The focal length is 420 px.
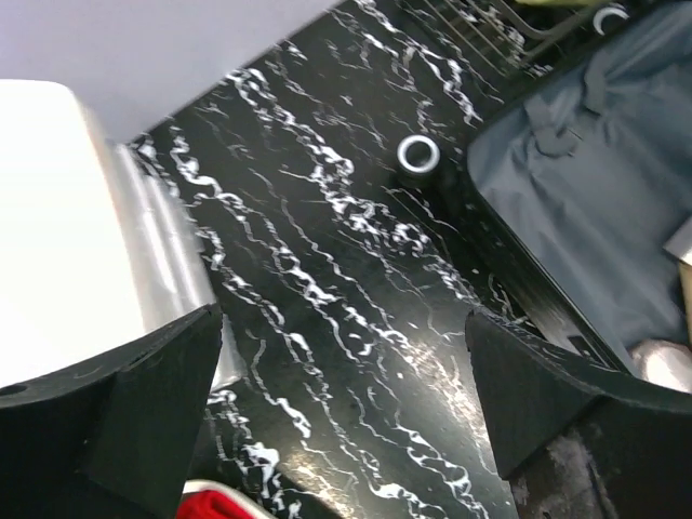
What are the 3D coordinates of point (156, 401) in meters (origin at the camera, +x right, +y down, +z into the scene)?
(-0.046, 0.033, 0.100)

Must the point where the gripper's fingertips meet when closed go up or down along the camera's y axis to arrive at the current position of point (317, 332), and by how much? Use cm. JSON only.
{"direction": "down", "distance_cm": 6.1}

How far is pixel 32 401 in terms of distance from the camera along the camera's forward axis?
6.5 centimetres

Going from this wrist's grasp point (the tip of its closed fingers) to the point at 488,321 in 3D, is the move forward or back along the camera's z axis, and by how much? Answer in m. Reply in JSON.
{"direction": "back", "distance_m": 0.021}

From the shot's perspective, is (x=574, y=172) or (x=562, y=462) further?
(x=574, y=172)

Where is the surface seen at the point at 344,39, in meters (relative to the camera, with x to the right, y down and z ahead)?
(-0.005, -0.316, 0.591)

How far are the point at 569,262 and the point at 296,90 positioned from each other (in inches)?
16.30

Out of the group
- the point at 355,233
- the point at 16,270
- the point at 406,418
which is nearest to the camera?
the point at 16,270

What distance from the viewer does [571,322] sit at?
40.0 centimetres

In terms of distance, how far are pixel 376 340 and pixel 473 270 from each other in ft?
0.48

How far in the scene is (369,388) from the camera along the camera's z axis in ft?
1.57

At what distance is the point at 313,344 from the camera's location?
1.598 ft

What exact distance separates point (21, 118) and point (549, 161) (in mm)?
539

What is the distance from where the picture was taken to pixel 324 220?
524 mm

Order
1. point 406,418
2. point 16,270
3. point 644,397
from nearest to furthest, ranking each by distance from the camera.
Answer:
point 644,397
point 16,270
point 406,418

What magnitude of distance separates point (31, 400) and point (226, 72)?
583 mm

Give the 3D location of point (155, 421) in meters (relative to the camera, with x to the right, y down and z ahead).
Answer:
(-0.046, 0.038, 0.099)

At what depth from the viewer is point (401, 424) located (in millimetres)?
469

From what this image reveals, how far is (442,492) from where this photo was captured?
1.486 feet

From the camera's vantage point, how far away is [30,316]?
0.25 metres

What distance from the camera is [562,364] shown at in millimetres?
92

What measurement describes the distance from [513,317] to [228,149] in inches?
16.21

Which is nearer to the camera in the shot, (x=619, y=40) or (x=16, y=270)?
(x=16, y=270)

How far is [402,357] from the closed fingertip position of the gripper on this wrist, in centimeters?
35.5

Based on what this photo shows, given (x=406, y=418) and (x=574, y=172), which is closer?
(x=406, y=418)

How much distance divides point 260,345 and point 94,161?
0.27 meters

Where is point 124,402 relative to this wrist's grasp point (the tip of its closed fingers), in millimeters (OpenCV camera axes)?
(-44, 9, -63)
